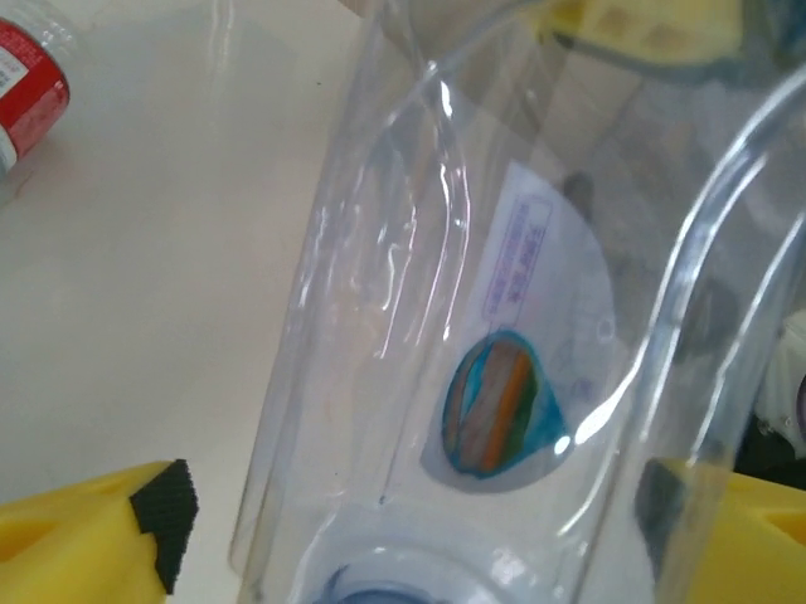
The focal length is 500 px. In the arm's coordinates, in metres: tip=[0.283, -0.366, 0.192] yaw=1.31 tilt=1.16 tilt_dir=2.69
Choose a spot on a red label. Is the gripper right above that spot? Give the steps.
Red label: at (34, 93)
Where the gripper would land: below the image
Offset right in the image ≈ -0.168 m
Offset up in the image ≈ 0.219 m
Image right, in the arm's axes = (cos(yaw), sin(yaw)) = (cos(1.31), sin(1.31)) = (0.258, 0.966)
Image up, in the arm's axes = (-sin(yaw), cos(yaw)) = (-0.966, 0.258)
Move = offset right × image right + offset up × image up = -0.168 × (0.258, 0.966) + 0.219 × (-0.966, 0.258) = (-0.255, -0.106) m
New position = tip + move = (0.283, -0.366) + (-0.255, -0.106) = (0.028, -0.472) m
Length of the move = √((-0.255)² + (-0.106)²) = 0.276 m
Lined up (within 0.02 m)? 0.276 ≥ 0.02, so no
